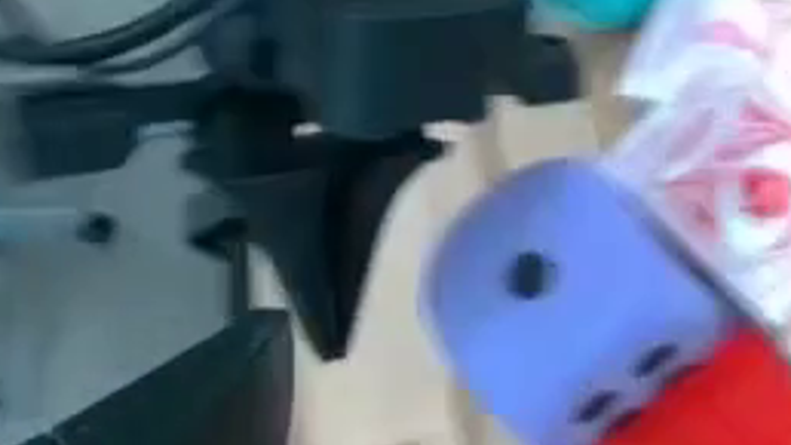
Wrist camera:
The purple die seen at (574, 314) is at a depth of 31.7 cm.
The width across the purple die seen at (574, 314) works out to 7.9 cm.
